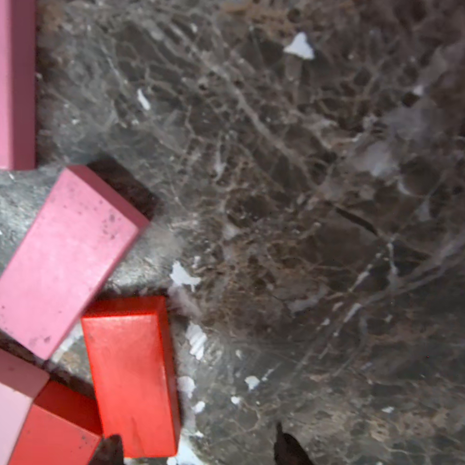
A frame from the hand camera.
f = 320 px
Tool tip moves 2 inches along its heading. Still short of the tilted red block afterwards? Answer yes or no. No
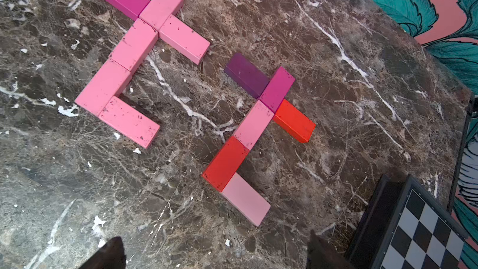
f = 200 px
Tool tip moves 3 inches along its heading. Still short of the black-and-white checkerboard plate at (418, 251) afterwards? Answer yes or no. Yes
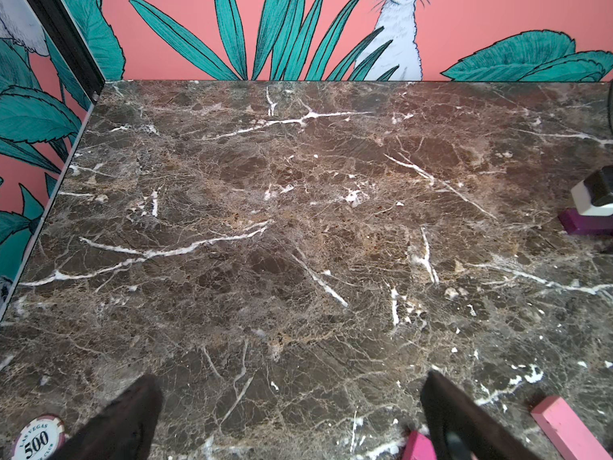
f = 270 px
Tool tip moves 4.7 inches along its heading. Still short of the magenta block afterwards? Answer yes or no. No
